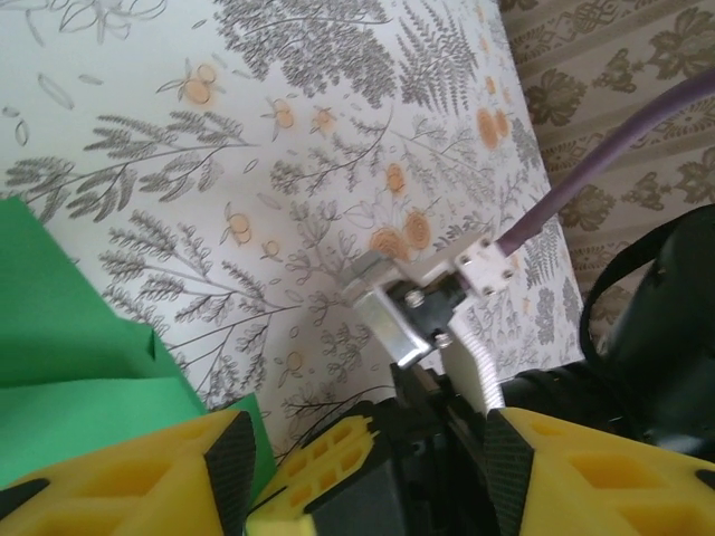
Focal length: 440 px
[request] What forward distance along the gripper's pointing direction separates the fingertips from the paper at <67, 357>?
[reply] about 4.1 centimetres
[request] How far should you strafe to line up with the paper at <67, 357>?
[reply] left by 9.5 centimetres
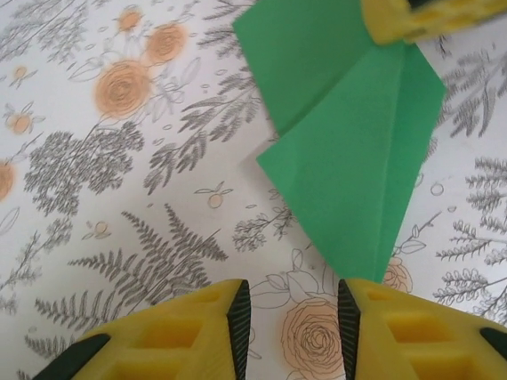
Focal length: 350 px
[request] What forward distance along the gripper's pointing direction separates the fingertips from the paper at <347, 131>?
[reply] about 7.6 centimetres
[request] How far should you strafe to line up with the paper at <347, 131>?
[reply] right by 2.4 centimetres
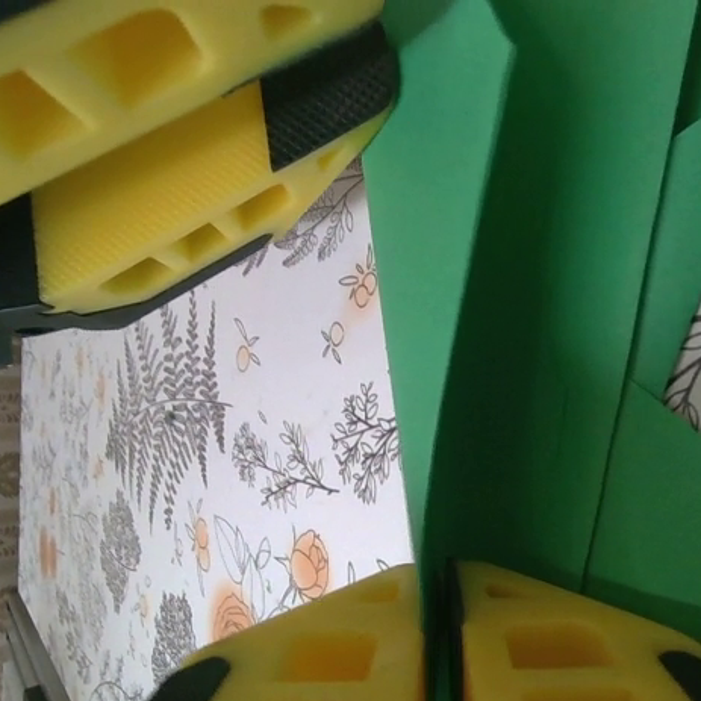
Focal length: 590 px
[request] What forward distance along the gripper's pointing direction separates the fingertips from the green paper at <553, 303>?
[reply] about 1.3 centimetres
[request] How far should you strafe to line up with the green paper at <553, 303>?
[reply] right by 1.6 centimetres
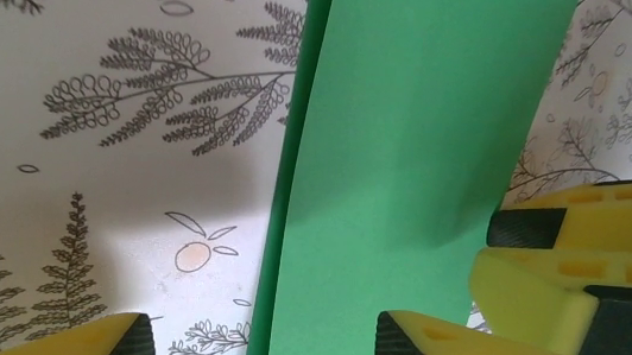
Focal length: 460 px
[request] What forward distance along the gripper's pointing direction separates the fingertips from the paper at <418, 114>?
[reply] about 4.9 centimetres
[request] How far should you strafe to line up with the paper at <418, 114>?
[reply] right by 4.2 centimetres
